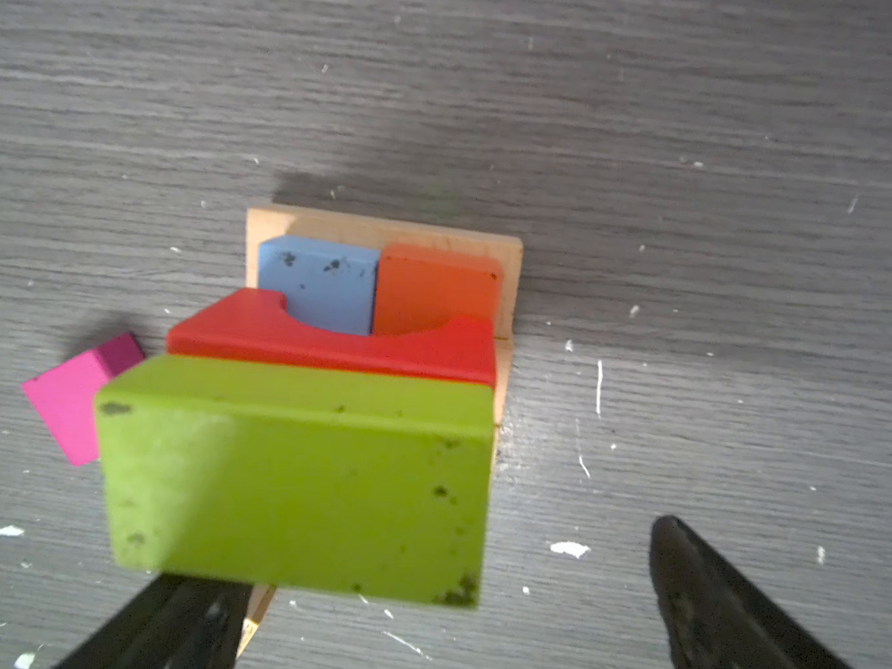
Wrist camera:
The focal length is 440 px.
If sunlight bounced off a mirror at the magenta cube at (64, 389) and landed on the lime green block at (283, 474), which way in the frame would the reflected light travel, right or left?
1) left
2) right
2)
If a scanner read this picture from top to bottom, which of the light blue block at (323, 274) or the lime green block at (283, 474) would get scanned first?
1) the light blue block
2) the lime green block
1)
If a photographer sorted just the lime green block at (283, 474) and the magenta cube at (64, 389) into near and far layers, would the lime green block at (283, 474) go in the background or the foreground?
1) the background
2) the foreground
2)
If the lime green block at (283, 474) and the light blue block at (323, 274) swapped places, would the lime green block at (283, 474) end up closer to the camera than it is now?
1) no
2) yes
1)
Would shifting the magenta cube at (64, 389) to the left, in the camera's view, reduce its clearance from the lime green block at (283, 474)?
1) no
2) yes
1)
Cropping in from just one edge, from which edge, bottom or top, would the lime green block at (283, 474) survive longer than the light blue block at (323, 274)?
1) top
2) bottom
1)
